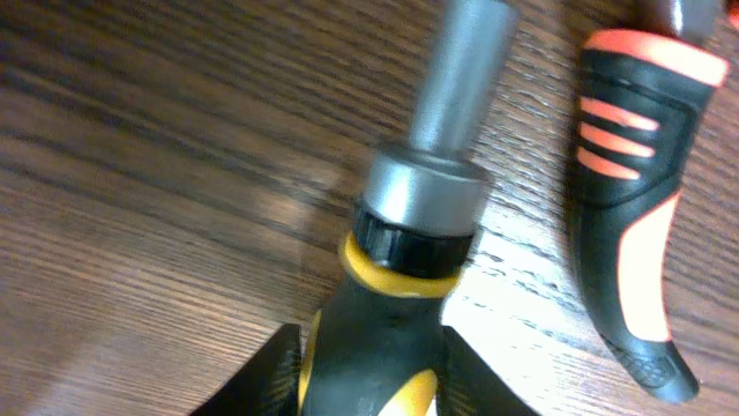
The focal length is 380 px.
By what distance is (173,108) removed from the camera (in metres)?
0.076

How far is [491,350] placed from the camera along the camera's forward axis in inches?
4.22

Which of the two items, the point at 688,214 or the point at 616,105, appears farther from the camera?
the point at 688,214

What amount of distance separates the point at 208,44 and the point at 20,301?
0.292 feet

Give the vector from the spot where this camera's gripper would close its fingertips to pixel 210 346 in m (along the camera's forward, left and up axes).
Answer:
(0.012, 0.044, -0.005)

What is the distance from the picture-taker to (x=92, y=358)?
0.109 m

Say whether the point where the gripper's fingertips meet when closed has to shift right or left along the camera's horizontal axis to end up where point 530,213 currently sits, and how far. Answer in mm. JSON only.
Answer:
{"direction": "right", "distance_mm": 39}

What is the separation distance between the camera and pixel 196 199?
8.6 cm

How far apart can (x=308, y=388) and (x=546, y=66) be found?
82mm

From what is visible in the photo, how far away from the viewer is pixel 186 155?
0.081 m

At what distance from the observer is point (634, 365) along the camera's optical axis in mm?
88

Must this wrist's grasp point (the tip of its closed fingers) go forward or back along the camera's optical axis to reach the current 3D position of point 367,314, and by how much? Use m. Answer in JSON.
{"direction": "back", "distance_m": 0.022}

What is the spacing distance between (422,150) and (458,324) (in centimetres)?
5.4

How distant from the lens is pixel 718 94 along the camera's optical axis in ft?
0.246

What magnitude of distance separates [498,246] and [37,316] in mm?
125

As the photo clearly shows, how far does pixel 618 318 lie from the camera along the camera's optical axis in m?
0.081

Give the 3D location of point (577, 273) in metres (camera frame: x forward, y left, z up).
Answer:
(0.084, -0.048, -0.015)

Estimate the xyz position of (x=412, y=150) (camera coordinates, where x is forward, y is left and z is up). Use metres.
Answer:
(0.073, -0.009, 0.011)

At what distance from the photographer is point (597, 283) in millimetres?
79

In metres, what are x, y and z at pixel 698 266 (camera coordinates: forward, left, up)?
(0.094, -0.084, -0.015)

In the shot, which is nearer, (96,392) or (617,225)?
(617,225)

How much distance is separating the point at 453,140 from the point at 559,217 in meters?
0.036

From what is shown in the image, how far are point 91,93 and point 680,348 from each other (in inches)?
6.40

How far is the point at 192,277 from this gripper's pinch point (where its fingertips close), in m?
0.047

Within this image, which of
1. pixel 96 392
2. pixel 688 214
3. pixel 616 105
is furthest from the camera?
pixel 96 392

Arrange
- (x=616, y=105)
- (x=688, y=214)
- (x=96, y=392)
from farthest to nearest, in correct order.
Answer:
(x=96, y=392)
(x=688, y=214)
(x=616, y=105)

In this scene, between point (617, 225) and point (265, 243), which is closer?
point (617, 225)
